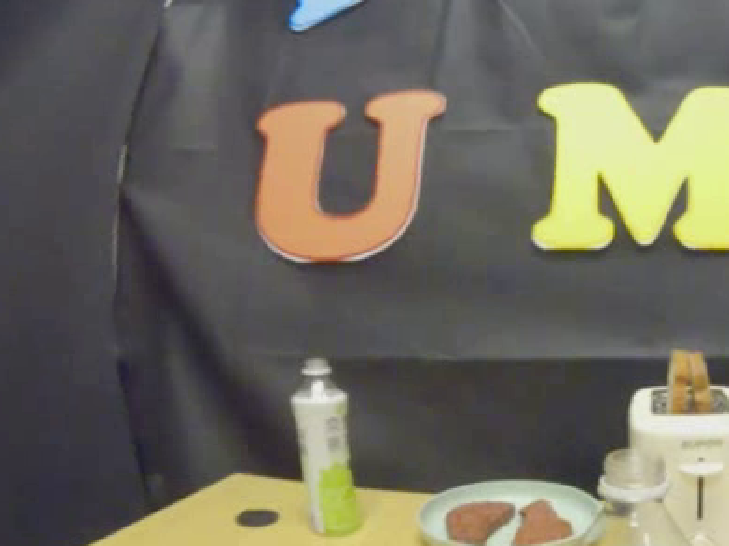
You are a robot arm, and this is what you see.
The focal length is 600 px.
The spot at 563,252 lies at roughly 0.796 meters from the camera.
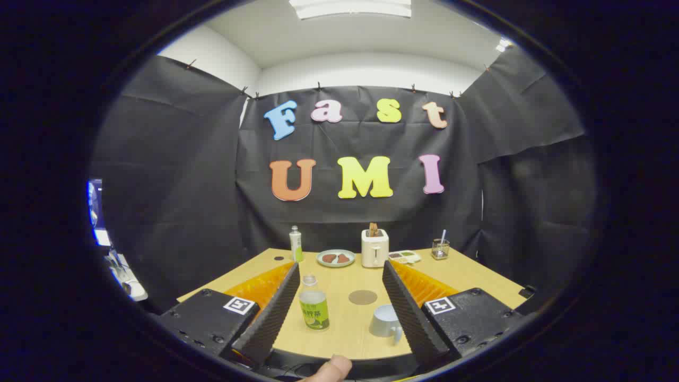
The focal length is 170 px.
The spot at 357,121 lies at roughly 1.085 meters from the camera.
